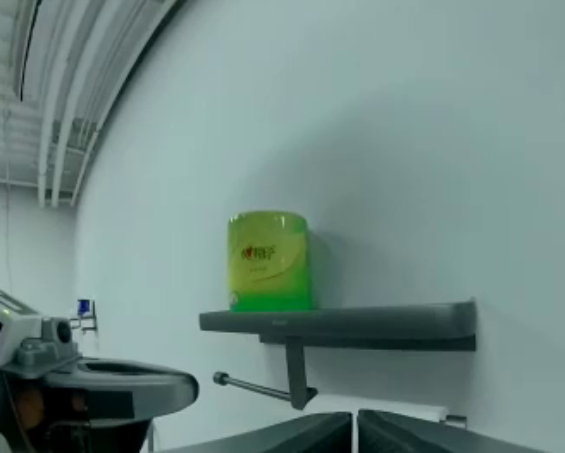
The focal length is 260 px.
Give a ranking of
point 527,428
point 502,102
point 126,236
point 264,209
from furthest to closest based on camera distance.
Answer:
point 126,236 → point 264,209 → point 502,102 → point 527,428

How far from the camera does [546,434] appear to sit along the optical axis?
0.329 ft

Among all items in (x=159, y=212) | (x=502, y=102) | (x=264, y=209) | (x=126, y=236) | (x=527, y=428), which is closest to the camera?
(x=527, y=428)

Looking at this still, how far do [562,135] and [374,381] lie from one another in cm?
31.5

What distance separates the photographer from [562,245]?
13.8 cm

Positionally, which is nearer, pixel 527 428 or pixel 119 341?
pixel 527 428

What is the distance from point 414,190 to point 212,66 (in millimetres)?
669

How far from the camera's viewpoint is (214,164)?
1.775 ft

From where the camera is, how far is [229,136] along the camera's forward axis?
51.9cm

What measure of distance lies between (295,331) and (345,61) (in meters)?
0.37

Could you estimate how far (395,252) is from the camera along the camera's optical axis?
246mm

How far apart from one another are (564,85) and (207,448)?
1.216 feet

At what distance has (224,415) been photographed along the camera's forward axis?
0.41 metres

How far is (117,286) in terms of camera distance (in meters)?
1.01

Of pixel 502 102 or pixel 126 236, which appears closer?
pixel 502 102

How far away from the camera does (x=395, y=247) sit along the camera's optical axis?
0.811ft

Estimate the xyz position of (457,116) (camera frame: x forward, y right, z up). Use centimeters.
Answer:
(22.8, 17.0, 12.4)

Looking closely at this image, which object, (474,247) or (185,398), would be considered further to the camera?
(474,247)

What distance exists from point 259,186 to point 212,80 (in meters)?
0.42

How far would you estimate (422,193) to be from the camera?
238 millimetres

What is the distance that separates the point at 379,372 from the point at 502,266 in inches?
6.50

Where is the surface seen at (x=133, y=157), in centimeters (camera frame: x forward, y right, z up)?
(107.8, -61.5, 29.4)

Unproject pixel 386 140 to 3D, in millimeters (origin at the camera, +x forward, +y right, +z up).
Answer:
(279, 112, 102)
